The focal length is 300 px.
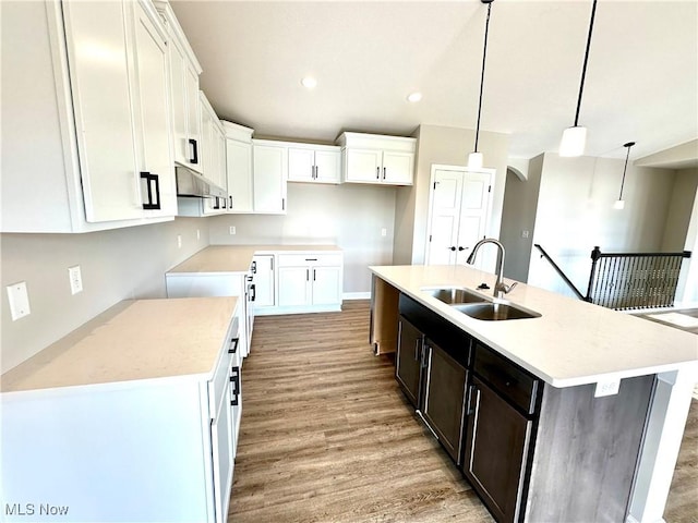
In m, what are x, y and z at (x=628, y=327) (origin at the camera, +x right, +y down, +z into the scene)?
(1.38, 0.33, 1.47)

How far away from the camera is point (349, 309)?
4500 mm

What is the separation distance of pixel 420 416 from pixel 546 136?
15.0ft

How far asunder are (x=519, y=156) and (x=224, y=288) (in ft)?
18.0

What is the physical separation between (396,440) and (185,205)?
2587 mm

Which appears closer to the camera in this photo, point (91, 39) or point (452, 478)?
point (91, 39)

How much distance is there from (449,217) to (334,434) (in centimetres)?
326

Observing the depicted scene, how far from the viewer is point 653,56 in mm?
2957

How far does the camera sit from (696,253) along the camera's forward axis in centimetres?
500

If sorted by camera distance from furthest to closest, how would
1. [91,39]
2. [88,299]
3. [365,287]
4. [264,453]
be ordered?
1. [365,287]
2. [264,453]
3. [88,299]
4. [91,39]

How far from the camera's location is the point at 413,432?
80.2 inches

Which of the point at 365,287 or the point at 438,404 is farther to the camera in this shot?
the point at 365,287

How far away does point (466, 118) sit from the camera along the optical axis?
3854mm

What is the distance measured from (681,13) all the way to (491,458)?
3.84 metres

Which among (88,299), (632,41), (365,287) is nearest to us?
(88,299)

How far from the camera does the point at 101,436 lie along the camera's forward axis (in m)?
1.00

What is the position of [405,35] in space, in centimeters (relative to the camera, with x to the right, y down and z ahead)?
(48, -192, 253)

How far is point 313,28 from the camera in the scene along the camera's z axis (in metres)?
2.41

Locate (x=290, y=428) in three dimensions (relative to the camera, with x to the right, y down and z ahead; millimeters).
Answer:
(-398, 1141, 2035)

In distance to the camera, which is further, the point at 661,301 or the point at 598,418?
the point at 661,301

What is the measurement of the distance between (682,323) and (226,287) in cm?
634

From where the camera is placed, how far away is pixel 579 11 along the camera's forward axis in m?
2.39

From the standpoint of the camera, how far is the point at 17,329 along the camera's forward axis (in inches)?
41.3
